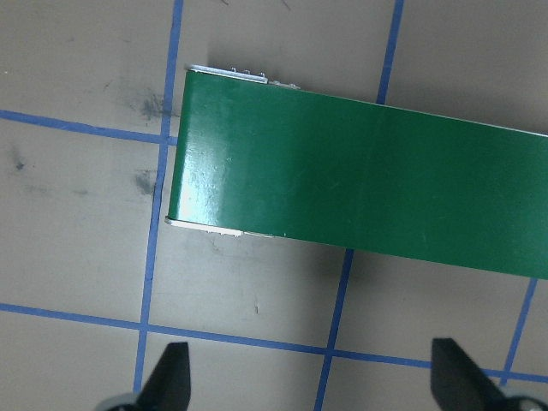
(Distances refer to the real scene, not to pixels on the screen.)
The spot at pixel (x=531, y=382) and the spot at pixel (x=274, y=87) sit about 51.7 cm from each other.
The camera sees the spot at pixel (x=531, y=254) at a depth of 42.8 cm.
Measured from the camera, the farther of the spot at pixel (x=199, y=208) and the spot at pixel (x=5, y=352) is the spot at pixel (x=5, y=352).
